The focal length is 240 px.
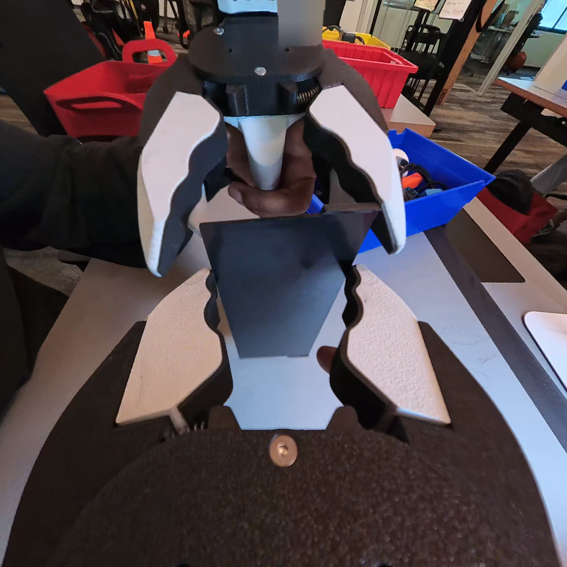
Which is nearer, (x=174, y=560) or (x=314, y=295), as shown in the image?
(x=174, y=560)

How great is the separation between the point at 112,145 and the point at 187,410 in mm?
313

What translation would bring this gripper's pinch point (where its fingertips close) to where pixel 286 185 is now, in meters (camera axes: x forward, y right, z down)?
(0.033, 0.003, -0.064)

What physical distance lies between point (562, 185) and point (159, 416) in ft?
12.422

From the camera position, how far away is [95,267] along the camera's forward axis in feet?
1.085

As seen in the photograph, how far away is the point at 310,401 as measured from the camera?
256 mm

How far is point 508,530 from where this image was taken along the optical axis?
4.2cm

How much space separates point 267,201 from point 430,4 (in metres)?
3.141

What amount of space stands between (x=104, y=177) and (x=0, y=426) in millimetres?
255

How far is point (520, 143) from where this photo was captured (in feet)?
9.882

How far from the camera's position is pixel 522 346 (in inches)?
12.83

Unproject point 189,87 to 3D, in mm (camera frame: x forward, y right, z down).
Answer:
(119, -47, -98)

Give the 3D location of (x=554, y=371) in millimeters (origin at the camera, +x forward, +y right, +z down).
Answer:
(307, 350, 114)

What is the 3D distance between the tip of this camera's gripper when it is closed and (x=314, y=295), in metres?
0.026

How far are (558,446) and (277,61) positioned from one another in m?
0.435

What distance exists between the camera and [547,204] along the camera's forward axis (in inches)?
57.94

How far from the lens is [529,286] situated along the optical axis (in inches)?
15.75

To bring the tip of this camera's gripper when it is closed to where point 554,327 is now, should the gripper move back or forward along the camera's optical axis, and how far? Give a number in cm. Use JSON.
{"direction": "forward", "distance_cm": 20.3}

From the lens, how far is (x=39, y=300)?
0.285m

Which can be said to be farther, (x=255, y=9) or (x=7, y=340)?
(x=7, y=340)

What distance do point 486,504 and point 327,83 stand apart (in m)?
0.166

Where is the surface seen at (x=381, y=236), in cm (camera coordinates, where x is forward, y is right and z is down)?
(10.7, 4.4, -2.1)

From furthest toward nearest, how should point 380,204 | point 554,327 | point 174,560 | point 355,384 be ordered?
1. point 554,327
2. point 380,204
3. point 355,384
4. point 174,560

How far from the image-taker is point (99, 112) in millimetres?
608

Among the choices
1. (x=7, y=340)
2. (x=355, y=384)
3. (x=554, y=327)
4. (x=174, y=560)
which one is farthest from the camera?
(x=554, y=327)

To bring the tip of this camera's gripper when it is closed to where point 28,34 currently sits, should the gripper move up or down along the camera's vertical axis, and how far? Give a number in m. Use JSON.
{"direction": "up", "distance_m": 0.654}
